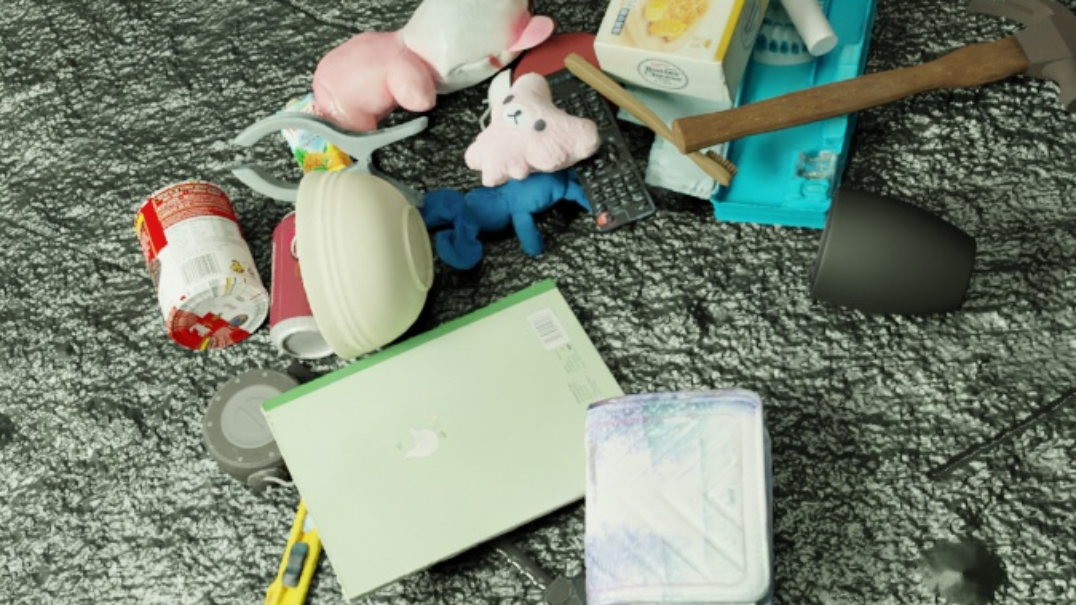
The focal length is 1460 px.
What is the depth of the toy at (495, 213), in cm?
117.5
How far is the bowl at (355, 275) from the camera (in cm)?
113.8
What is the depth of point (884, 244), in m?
1.02
